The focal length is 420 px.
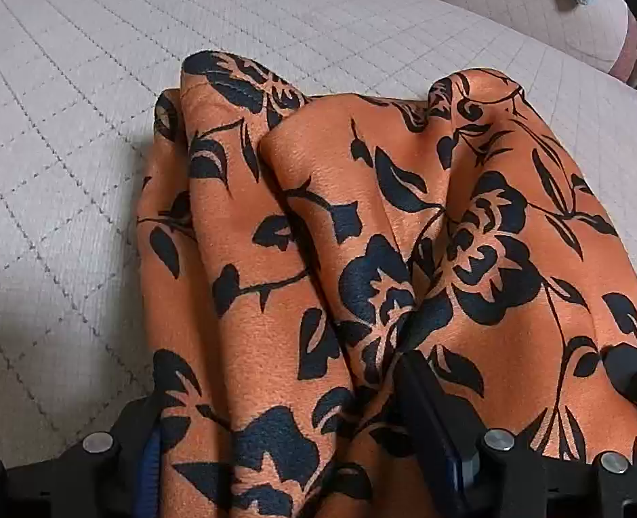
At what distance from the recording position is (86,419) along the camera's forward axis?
113 mm

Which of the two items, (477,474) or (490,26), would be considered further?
(490,26)

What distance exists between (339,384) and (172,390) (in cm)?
4.1

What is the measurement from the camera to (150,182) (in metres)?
0.139

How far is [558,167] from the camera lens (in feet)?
0.605

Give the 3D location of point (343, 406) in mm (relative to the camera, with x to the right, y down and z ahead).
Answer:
(7, 37, 100)

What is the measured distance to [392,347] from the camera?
10.9cm

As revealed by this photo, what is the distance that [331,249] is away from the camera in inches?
4.63

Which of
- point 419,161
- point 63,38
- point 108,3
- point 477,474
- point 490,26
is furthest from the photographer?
point 490,26

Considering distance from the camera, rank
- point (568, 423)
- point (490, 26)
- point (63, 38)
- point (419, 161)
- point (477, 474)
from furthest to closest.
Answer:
point (490, 26) → point (63, 38) → point (419, 161) → point (568, 423) → point (477, 474)

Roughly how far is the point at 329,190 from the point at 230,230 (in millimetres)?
33

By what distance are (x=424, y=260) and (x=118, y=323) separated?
0.356ft

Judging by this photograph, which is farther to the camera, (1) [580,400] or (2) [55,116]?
(2) [55,116]

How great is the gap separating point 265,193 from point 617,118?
599 mm

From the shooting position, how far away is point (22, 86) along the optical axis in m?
0.186

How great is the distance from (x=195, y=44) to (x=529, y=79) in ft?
1.211

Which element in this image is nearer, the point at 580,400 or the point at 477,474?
the point at 477,474

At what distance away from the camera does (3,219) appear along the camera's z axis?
14.0cm

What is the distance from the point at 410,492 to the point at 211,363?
2.14 inches

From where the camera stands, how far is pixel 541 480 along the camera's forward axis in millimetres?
58

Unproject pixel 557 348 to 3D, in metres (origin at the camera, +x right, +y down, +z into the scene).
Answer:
(0.071, 0.026, 0.107)

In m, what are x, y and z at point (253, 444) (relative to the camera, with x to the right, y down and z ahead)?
(-0.013, 0.039, 0.080)

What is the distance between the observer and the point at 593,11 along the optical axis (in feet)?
1.774
